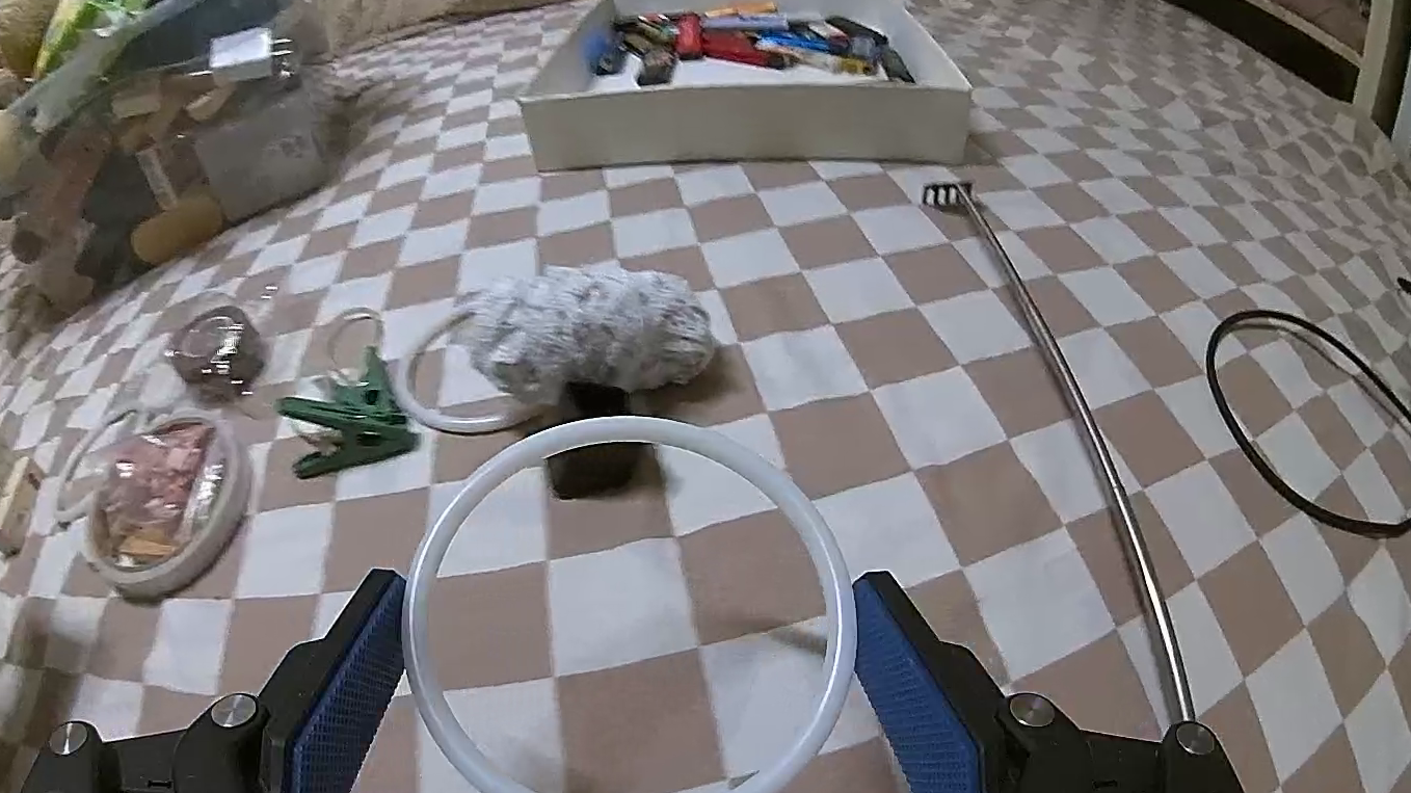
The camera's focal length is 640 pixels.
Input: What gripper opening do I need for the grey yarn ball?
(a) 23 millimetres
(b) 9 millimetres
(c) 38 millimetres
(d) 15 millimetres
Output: (c) 38 millimetres
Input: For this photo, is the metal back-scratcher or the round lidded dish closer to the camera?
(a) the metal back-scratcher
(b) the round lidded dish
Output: (a) the metal back-scratcher
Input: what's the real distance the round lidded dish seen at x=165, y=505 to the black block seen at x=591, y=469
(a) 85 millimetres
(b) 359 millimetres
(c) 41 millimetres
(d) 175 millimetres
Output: (d) 175 millimetres
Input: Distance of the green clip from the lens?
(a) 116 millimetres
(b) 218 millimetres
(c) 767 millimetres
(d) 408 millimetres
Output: (b) 218 millimetres
